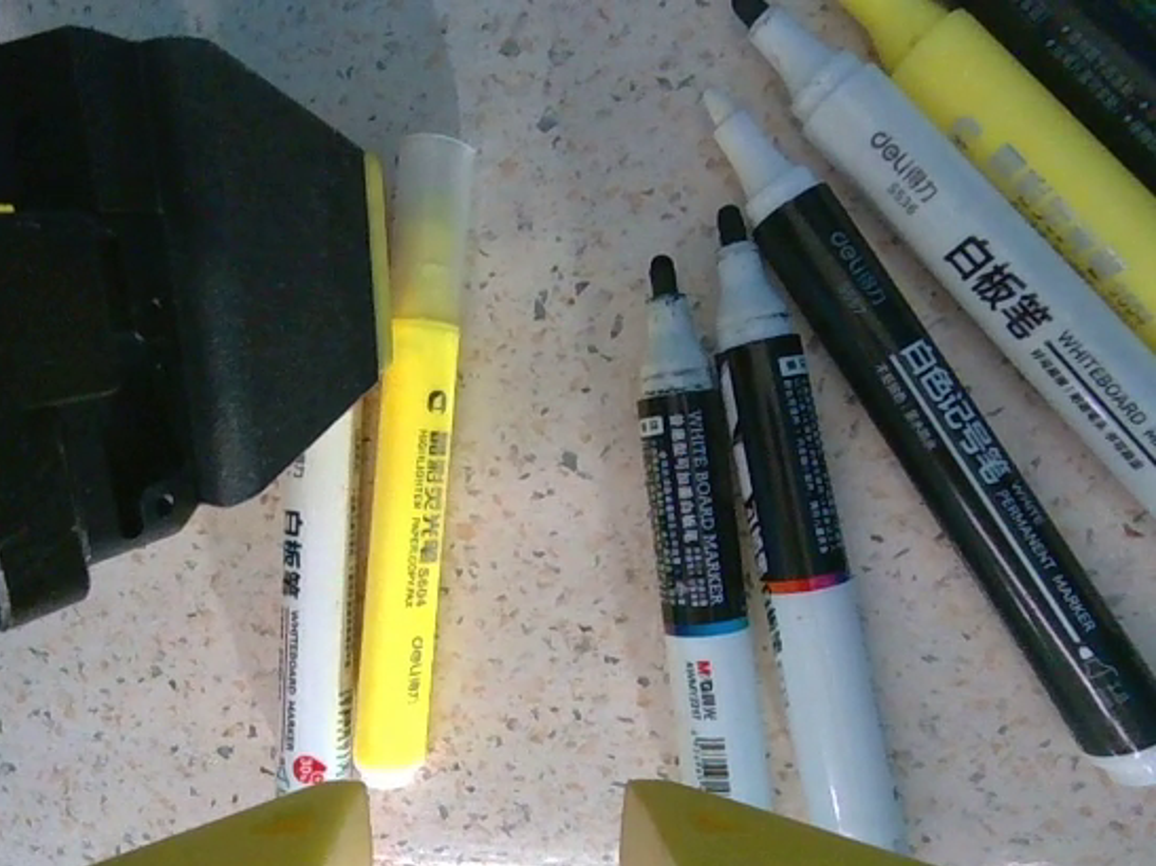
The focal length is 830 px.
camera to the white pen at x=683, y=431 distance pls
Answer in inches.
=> Around 5.8 inches.
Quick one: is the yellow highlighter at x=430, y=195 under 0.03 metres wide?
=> Yep.
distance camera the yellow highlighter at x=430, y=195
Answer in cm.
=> Around 16.3 centimetres.
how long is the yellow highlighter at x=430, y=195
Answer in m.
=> Around 0.133 metres.
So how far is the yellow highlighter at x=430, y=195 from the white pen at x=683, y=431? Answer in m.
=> Around 0.068 metres.
